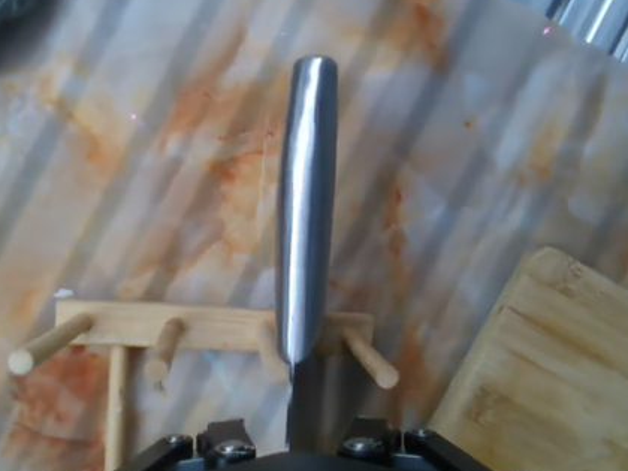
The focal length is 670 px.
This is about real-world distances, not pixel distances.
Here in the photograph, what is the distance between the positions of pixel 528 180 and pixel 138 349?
22.3 cm

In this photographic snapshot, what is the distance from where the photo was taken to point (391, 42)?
1.152ft

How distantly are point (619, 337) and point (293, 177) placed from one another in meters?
0.21

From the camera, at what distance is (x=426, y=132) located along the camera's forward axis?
0.36 metres

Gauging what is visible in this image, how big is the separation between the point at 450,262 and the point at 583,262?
0.07m

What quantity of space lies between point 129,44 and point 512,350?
0.25 meters

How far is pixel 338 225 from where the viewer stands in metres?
0.35

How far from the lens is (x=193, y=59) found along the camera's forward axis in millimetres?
340

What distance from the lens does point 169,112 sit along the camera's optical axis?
34.0cm

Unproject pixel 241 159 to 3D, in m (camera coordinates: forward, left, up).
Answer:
(0.346, 0.037, 0.039)

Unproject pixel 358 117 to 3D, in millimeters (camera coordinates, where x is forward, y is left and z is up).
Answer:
(351, -23, 61)

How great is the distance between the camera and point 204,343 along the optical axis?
0.33m

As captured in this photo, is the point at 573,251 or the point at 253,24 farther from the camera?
the point at 573,251

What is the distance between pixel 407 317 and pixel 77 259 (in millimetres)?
173

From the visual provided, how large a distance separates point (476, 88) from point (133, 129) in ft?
0.58

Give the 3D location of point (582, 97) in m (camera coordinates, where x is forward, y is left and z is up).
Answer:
(0.365, -0.144, 0.074)

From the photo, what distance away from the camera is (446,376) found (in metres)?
0.36

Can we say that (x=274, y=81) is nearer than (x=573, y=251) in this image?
Yes

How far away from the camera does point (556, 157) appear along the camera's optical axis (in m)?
0.36

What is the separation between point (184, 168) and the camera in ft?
1.12
